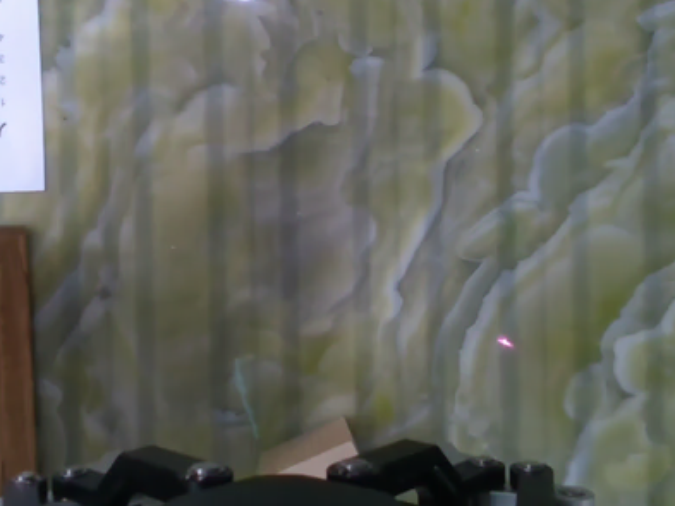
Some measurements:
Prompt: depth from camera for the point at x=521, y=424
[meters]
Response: 0.431 meters.

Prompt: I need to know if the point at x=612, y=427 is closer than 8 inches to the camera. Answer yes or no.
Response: No.

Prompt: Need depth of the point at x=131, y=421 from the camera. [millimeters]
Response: 416 millimeters.

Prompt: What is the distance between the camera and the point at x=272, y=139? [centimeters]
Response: 41.8 centimeters.

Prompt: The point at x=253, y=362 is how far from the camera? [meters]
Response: 0.420 meters.

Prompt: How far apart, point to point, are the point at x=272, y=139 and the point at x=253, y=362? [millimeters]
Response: 122 millimeters.

